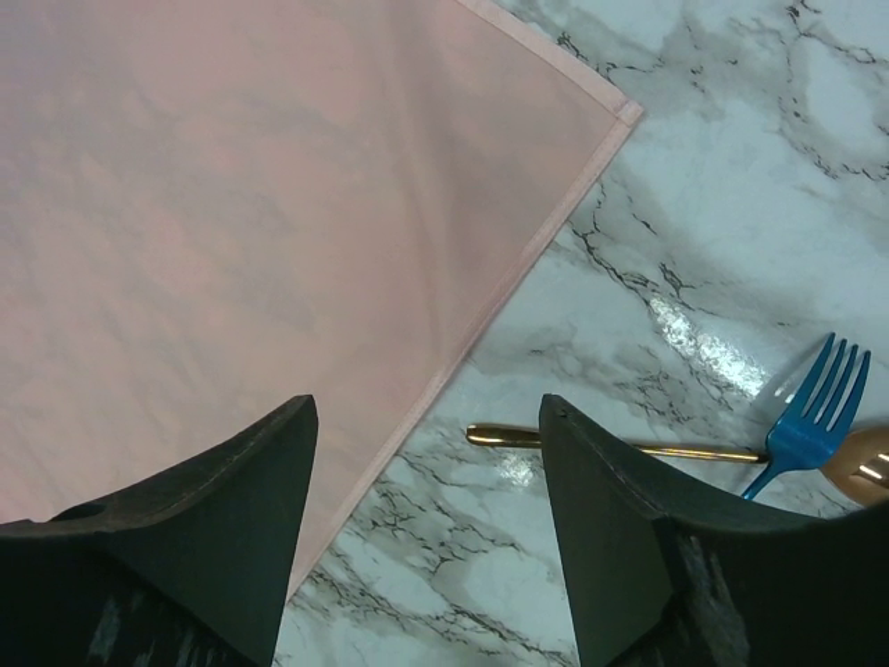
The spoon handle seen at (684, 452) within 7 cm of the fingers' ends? no
